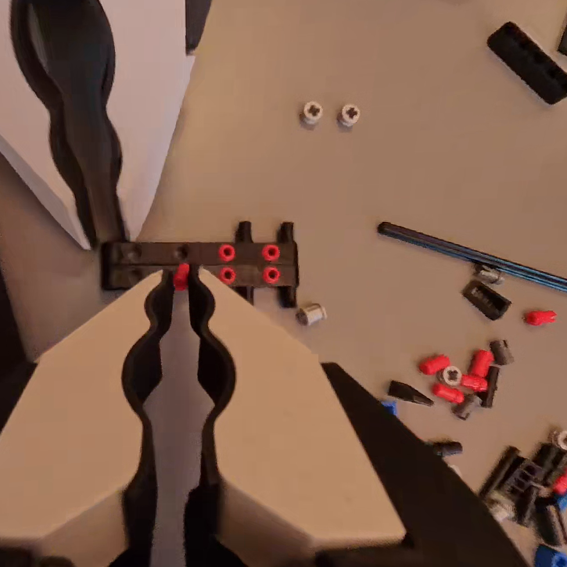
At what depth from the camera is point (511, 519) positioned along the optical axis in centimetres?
19.9

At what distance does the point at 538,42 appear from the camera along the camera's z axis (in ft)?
0.767

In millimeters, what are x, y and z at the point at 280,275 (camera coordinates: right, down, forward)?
(-4, -2, 174)

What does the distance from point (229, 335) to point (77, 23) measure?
0.141 metres

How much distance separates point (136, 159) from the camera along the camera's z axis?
0.437 ft

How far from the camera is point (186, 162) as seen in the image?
0.175 meters

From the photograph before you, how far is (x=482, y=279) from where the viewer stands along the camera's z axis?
207 mm

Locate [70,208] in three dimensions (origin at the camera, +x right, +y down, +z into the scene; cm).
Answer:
(-6.7, -2.3, 13.6)

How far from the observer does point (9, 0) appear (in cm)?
10.2

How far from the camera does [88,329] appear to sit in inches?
3.78

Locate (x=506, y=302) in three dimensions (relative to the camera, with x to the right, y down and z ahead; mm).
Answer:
(81, 9, 204)

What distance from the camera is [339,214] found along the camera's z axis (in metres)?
0.193

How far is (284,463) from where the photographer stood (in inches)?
2.91
